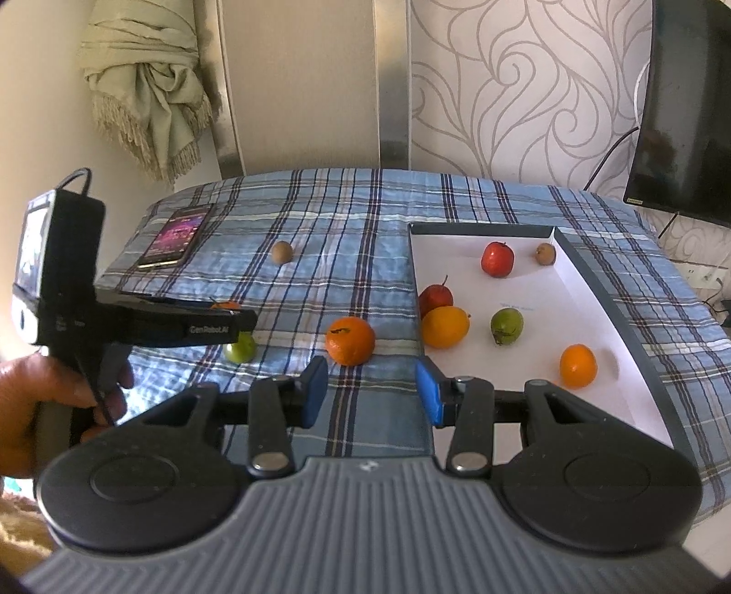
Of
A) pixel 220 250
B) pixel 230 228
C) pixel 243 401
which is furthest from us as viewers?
pixel 230 228

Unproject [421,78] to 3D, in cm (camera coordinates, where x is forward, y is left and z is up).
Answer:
(53.5, -9.1, 36.7)

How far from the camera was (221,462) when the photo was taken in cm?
5.2

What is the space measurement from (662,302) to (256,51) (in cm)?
72.9

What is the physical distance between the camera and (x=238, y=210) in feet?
1.582

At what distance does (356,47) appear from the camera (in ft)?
1.551

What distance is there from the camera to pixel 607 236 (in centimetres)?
39.7

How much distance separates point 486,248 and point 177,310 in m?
0.282

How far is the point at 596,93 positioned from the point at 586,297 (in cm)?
49.4

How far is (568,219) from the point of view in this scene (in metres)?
0.436

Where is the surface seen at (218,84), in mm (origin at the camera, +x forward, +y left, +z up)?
(518, 289, 373)

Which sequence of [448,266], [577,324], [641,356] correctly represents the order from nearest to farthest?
[641,356] < [577,324] < [448,266]

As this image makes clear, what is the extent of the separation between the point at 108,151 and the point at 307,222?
448mm

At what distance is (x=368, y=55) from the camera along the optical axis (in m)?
0.479

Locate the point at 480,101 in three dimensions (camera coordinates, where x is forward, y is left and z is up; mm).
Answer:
(546, -205, 334)

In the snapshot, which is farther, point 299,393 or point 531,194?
point 531,194

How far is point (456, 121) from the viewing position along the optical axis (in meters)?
0.579

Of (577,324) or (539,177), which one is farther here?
(539,177)

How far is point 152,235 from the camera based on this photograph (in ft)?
1.473

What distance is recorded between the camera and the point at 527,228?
1.132ft

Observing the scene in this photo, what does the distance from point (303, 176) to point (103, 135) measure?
413mm

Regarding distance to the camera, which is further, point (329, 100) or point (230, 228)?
point (329, 100)

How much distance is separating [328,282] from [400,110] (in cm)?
36.1
